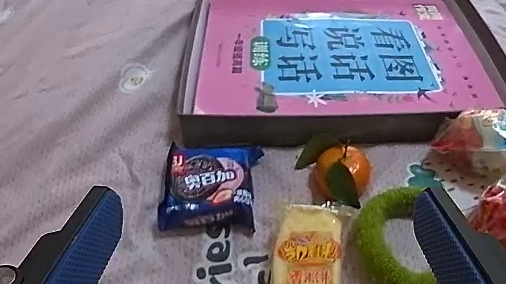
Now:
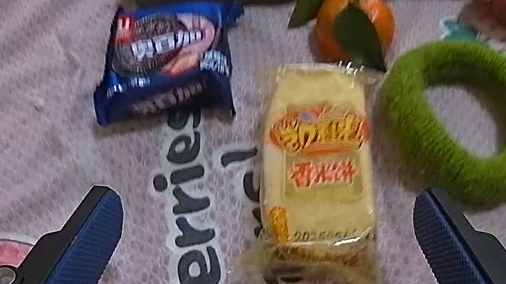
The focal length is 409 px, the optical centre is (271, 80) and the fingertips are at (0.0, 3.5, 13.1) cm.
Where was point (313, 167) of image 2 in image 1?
[303, 273]
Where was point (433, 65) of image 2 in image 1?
[393, 206]
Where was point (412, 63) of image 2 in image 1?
[377, 206]
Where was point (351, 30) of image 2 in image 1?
[337, 180]
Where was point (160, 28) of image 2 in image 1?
[205, 166]
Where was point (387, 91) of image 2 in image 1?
[357, 224]
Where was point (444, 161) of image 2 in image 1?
[388, 273]
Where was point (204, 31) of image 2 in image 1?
[236, 172]
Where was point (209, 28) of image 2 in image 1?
[240, 170]
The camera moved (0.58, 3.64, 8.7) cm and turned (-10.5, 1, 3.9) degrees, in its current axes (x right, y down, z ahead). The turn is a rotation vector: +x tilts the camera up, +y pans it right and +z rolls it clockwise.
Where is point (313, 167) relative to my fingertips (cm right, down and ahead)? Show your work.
In image 1: (303, 273)
Lens distortion: too large to triangulate
Estimated depth ≈ 13.7 cm
Right of the camera = (x − centre x) × depth / focal length = (313 − 271) × 13.7 / 409 = 1.4 cm
Down from the camera = (y − centre y) × depth / focal length = (167 − 80) × 13.7 / 409 = 2.9 cm
From the fingertips = (right, down, depth) − fingertips = (1.4, 2.9, 13.7) − (0.0, 3.5, 13.1) = (1.4, -0.6, 0.6) cm
Between the fingers? maybe
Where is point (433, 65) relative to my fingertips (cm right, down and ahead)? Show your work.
In image 1: (393, 206)
Lens distortion: too large to triangulate
Estimated depth ≈ 17.3 cm
Right of the camera ≈ 7.3 cm
Down from the camera ≈ -0.7 cm
From the fingertips = (right, down, depth) − fingertips = (7.3, -0.7, 17.3) − (0.0, 3.5, 13.1) = (7.3, -4.2, 4.2) cm
Between the fingers? no
